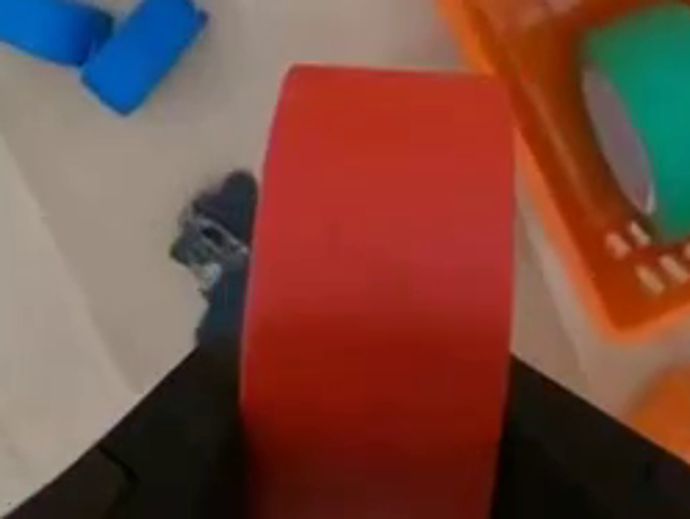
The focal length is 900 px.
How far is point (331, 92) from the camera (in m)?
0.093
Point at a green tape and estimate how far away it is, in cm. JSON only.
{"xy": [669, 98], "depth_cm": 20.8}
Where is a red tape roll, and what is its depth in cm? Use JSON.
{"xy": [378, 298], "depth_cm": 8.1}
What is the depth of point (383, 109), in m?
0.091
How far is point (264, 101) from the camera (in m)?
0.275
